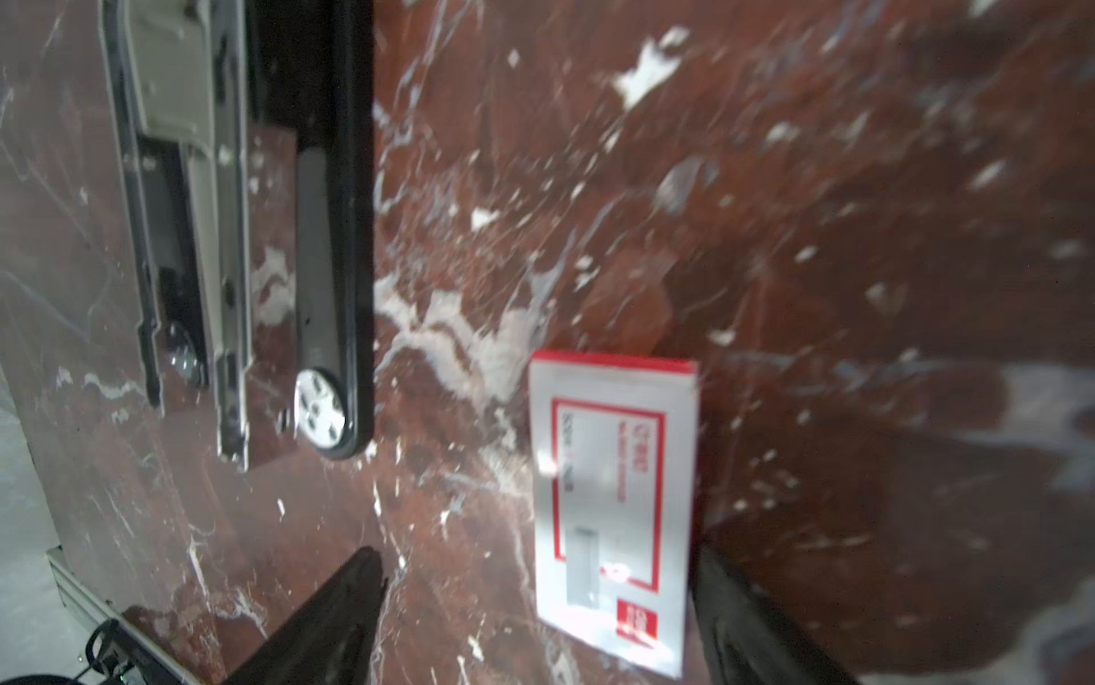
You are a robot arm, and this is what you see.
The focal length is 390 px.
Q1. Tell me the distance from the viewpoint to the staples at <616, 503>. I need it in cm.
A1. 9.3 cm from the camera.

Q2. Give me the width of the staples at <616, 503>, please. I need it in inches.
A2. Around 1.5 in across.

